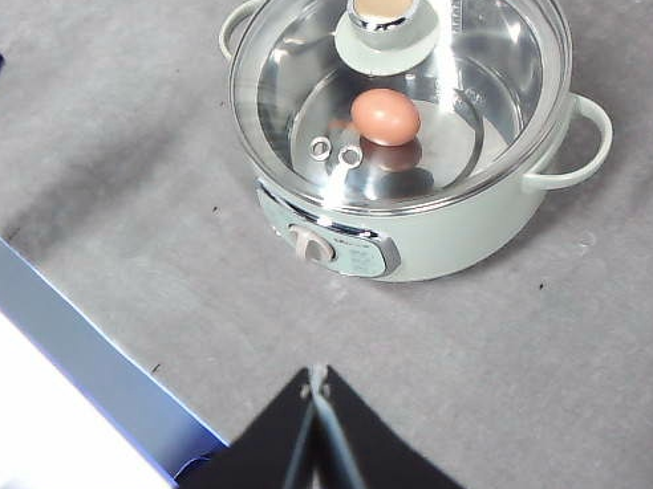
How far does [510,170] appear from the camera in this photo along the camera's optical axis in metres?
0.383

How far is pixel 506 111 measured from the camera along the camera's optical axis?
1.631ft

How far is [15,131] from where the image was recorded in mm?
662

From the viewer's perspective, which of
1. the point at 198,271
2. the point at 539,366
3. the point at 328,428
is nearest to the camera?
the point at 328,428

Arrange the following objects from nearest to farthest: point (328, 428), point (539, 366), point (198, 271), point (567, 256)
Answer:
point (328, 428) → point (539, 366) → point (567, 256) → point (198, 271)

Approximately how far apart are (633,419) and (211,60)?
52.5cm

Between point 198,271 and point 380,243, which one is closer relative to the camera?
point 380,243

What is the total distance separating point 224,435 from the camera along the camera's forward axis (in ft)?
1.570

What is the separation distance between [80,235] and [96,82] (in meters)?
0.190

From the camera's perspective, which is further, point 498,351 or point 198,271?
point 198,271

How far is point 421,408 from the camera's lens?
46.1 centimetres

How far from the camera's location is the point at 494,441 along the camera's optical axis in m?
0.441

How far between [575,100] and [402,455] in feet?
1.247

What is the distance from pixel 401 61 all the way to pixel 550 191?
8.00 inches

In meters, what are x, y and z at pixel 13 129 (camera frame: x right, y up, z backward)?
(-0.345, 0.127, -0.664)

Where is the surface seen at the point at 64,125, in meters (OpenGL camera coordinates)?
(-0.285, 0.130, -0.654)

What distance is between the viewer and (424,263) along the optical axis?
446mm

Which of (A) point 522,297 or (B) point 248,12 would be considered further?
(B) point 248,12

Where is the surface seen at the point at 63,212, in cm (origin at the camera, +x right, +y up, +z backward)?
(-26.6, 3.2, -60.4)

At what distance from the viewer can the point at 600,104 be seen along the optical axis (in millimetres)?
546

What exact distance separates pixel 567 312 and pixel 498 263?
0.066 meters

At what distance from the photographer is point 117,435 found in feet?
1.614
